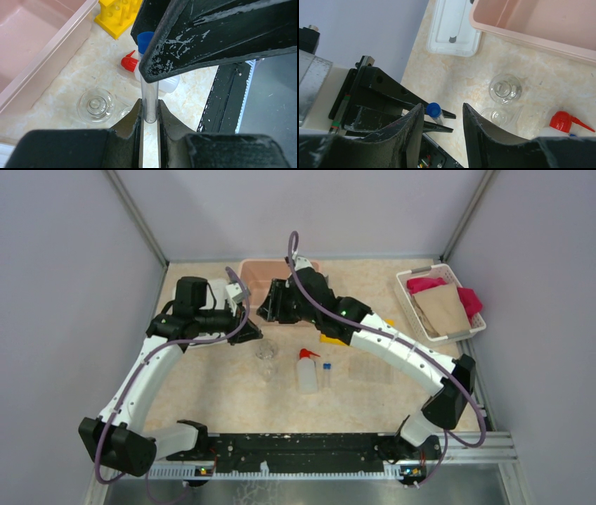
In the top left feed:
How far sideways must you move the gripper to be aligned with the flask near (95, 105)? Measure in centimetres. My estimate is 12.5 cm to the left.
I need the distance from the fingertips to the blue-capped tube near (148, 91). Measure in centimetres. That's about 4.3 cm.
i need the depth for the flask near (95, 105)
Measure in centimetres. Roughly 34.1 cm.
